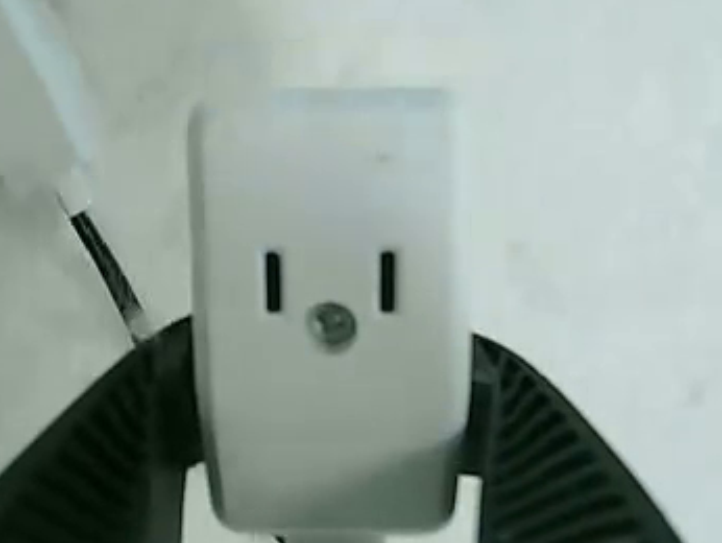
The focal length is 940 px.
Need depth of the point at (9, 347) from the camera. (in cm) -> 18.7
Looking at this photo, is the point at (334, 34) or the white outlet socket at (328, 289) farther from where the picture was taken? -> point at (334, 34)
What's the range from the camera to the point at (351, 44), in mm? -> 191
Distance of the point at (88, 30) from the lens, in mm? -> 186
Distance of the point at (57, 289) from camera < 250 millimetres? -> Yes
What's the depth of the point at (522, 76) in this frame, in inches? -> 7.7
